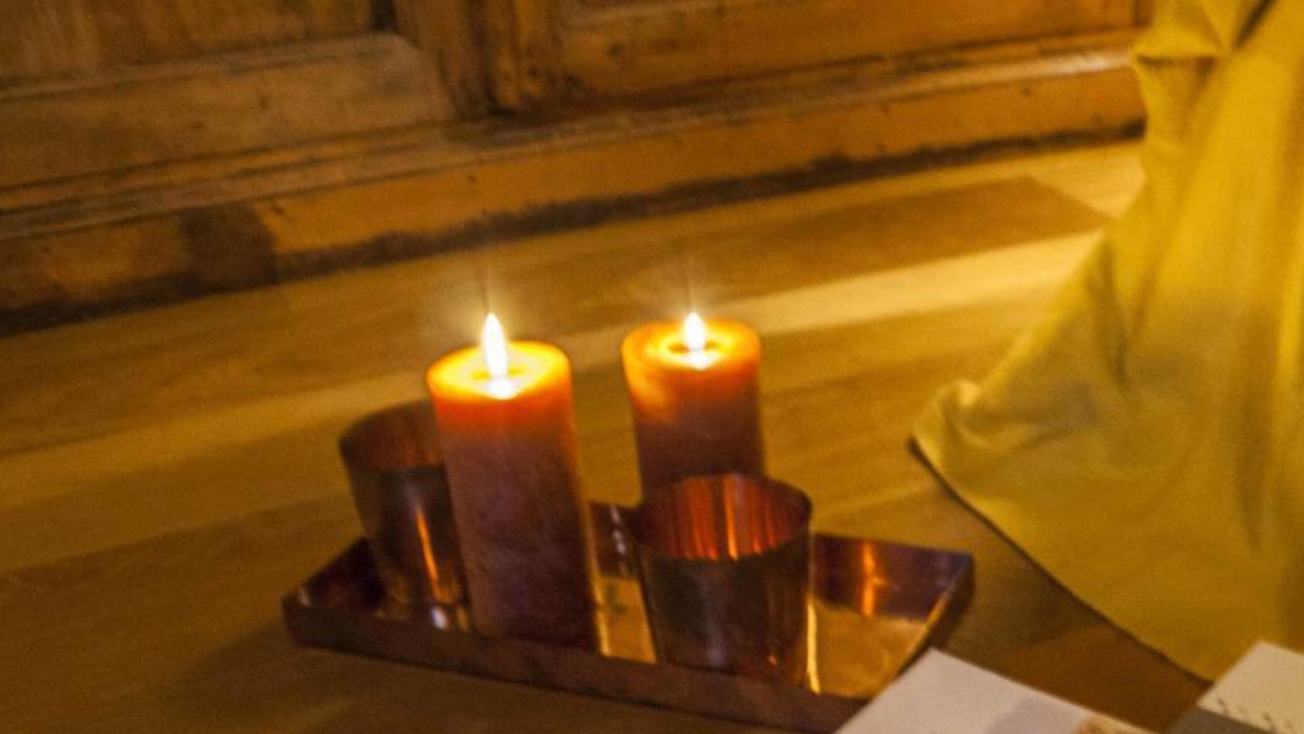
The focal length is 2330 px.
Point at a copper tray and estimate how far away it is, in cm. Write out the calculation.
Location: (845, 631)
Edge pixels: (291, 631), (943, 631)
Span in the image = 943 - 291 = 652 px
Actual span ≈ 28.6 cm
Depth = focal length × actual span / span in the image = 2330 × 28.6 / 652 = 102.2 cm
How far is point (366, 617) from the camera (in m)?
1.033
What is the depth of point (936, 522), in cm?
115.1
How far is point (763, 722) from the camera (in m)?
0.982
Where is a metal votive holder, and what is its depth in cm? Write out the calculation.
Location: (405, 505)
Edge pixels: (381, 410), (429, 607)
Span in the image = √((429 - 381)² + (607 - 410)²) = 203 px
Actual span ≈ 8.9 cm
Depth = focal length × actual span / span in the image = 2330 × 8.9 / 203 = 102.2 cm
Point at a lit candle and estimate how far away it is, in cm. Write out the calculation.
Location: (517, 486)
Edge pixels: (485, 319), (545, 637)
Span in the image = √((545 - 485)² + (637 - 319)²) = 324 px
Actual span ≈ 13.5 cm
Depth = focal length × actual span / span in the image = 2330 × 13.5 / 324 = 97.1 cm
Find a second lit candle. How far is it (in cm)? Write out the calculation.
Location: (693, 399)
Edge pixels: (686, 317), (701, 475)
Span in the image = √((701 - 686)² + (475 - 317)²) = 159 px
Actual span ≈ 6.8 cm
Depth = focal length × actual span / span in the image = 2330 × 6.8 / 159 = 99.6 cm
